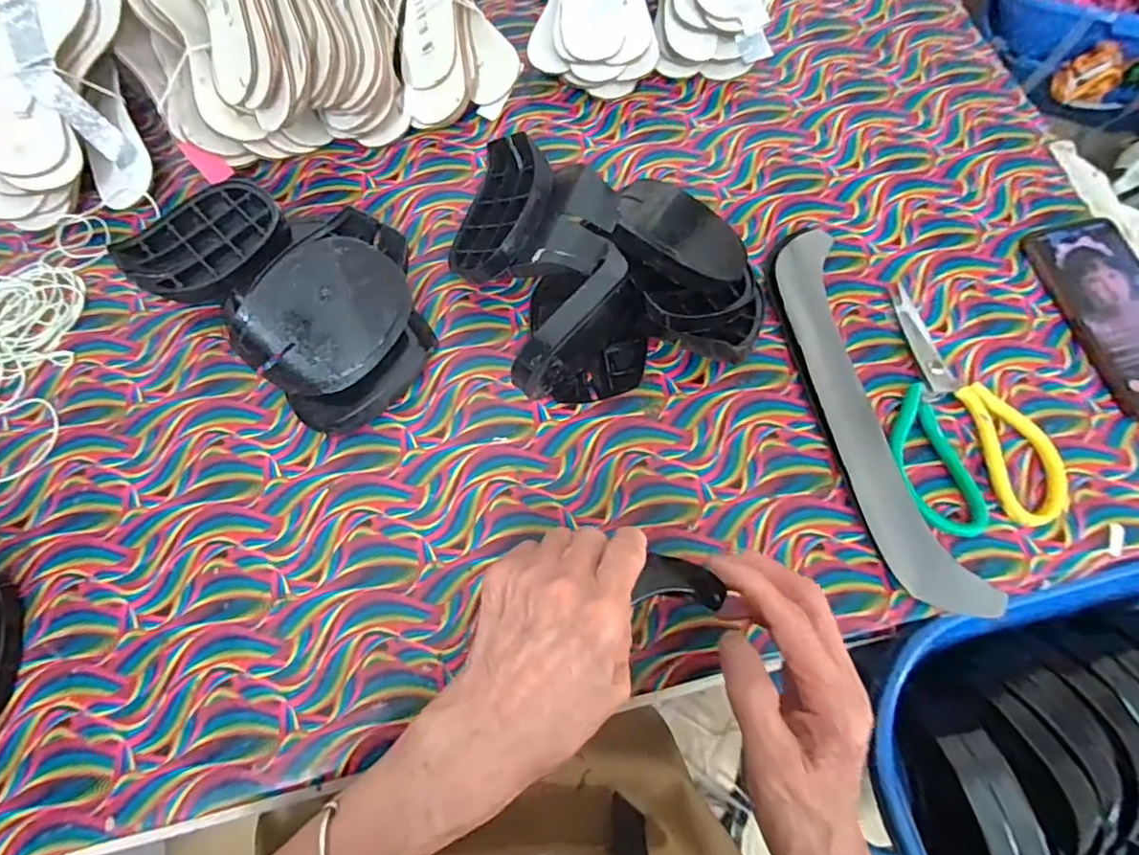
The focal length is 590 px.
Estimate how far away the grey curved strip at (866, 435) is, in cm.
42.8
